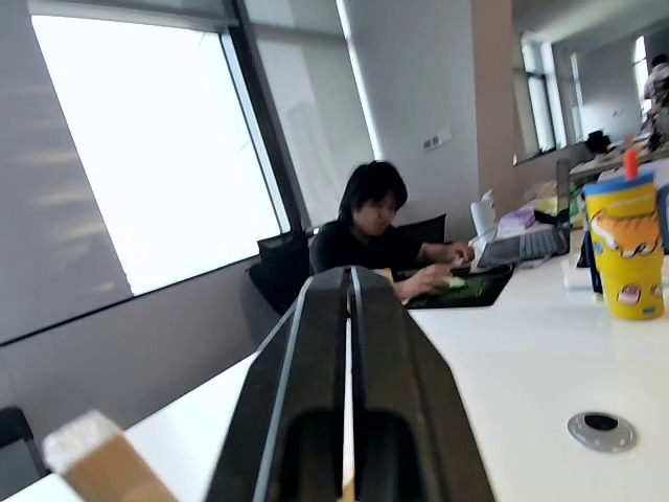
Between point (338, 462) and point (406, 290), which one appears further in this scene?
point (406, 290)

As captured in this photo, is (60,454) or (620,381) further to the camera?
(620,381)

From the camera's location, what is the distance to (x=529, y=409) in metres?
0.365

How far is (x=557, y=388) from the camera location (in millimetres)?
384

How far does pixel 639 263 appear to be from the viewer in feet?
1.502

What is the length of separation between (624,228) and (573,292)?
8.25 inches

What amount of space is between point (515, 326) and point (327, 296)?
1.958 feet

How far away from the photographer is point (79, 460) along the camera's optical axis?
9.2 cm

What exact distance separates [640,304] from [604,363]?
145 millimetres

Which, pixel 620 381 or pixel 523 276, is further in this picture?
pixel 523 276

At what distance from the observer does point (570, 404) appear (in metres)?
0.352

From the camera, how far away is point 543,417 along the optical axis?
0.346 meters

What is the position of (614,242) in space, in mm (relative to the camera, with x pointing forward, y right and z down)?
(473, 410, -36)

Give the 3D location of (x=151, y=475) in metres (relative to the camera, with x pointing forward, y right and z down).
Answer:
(0.104, -0.062, 0.069)

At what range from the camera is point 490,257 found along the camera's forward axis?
1013 millimetres

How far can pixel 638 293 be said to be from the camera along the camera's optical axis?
18.43 inches

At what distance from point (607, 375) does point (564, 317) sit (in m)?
0.186
